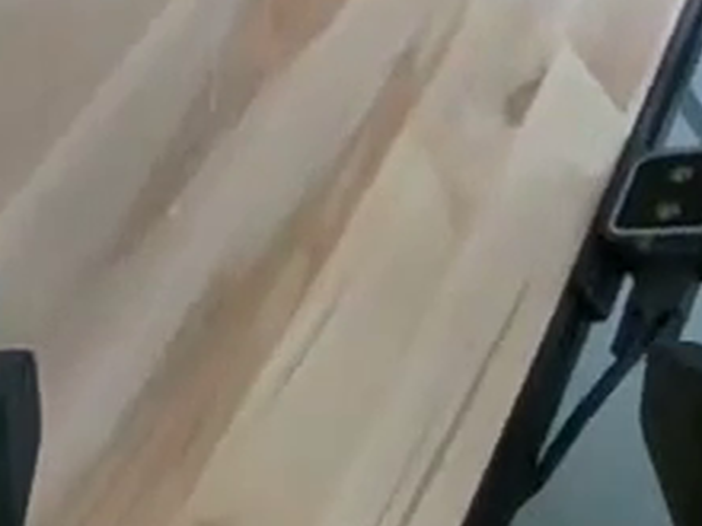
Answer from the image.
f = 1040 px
(1) Compare the spot at <199, 384> with the spot at <457, 94>: which one is closer to the camera?
Solution: It looks like the spot at <199, 384> is nearer.
(2) The spot at <697, 266> and the spot at <14, 234>: which of them is farther from the lens?
Solution: The spot at <697, 266> is further away.
(3) Quick one: the spot at <365, 336> nearer the lens than the spot at <90, 68>? Write 1 for yes and 0 for no.
Solution: 0
(4) Work out how far the spot at <429, 476> is from the camera's viewpoint.
Solution: 35.1 centimetres.
(5) How far apart, point to point, are the spot at <199, 384> and the spot at <429, 476>?
Solution: Around 9.7 centimetres, point to point.
(6) For the log: distance between the spot at <14, 234> and the spot at <365, 336>?
Solution: About 12.4 centimetres.
(7) How far are the spot at <457, 94> and the spot at <697, 266> from each other?
Solution: Looks like 10.7 centimetres.
